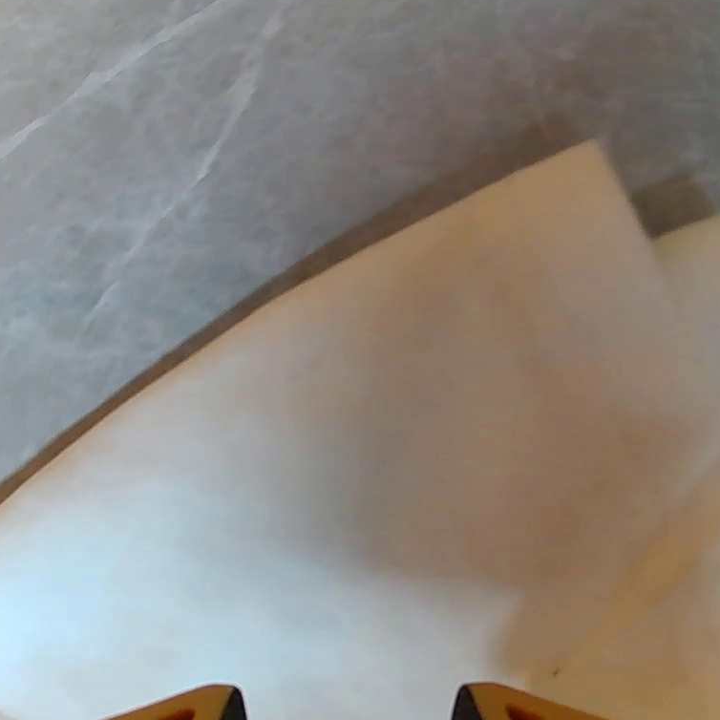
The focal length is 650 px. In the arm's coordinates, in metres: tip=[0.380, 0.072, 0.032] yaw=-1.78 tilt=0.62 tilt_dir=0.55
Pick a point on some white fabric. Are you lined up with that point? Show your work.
White fabric: pixel (511, 452)
Going straight down, the gripper lands at: (403, 632)
Gap right in the image ≈ 0.018 m
Gap up in the image ≈ 0.036 m
Image right, in the arm's axes = (cos(yaw), sin(yaw)) = (cos(-1.78), sin(-1.78)) = (-0.208, -0.978)
Image up, in the arm's axes = (-sin(yaw), cos(yaw)) = (0.978, -0.208)
Move = gap right × image right + gap up × image up = 0.018 × (-0.208, -0.978) + 0.036 × (0.978, -0.208) = (0.031, -0.025) m
Target = tip + move = (0.380, 0.072) + (0.031, -0.025) = (0.411, 0.047) m
Length of the move = √(0.031² + (-0.025)²) = 0.040 m
Lined up (within 0.02 m)? 0.040 ≥ 0.02, so no
